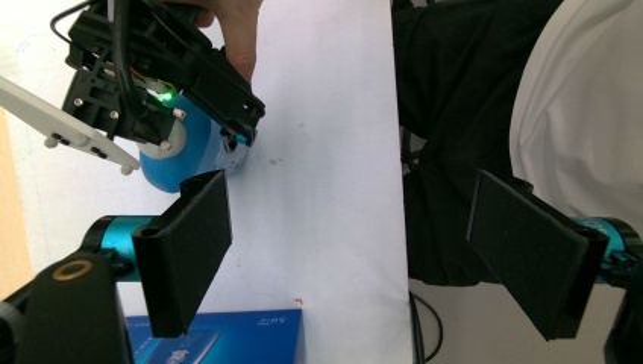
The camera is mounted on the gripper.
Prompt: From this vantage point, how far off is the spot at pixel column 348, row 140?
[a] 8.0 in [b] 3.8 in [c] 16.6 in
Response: c

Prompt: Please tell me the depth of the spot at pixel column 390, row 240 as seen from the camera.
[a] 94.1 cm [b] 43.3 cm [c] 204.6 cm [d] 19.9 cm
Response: b

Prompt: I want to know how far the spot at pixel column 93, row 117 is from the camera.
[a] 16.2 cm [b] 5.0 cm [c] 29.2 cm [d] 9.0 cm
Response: a

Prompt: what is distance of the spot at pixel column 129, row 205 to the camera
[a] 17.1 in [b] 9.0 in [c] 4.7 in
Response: a

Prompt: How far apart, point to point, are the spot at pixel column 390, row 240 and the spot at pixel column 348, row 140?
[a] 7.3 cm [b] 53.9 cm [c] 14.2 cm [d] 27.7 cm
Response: c

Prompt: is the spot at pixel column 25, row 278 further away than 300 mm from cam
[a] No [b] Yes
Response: b

